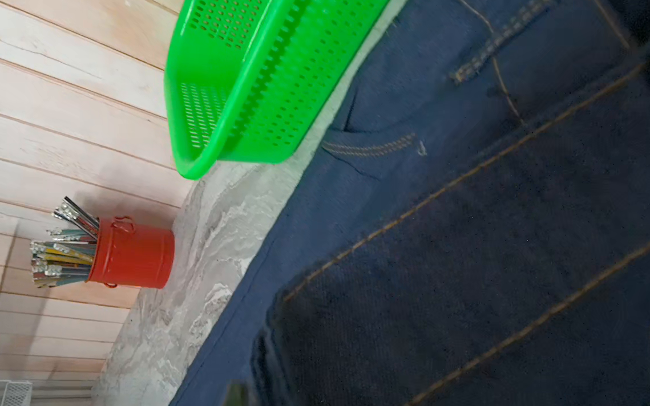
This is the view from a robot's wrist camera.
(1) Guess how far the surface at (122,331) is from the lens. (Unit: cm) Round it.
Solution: 71 cm.
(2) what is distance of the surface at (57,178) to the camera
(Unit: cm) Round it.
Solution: 52 cm.
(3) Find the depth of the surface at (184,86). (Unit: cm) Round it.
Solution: 43 cm.
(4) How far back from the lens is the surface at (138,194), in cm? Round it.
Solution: 58 cm.
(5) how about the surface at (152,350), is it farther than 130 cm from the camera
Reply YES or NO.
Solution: NO.
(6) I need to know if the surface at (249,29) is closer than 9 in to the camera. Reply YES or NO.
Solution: NO.
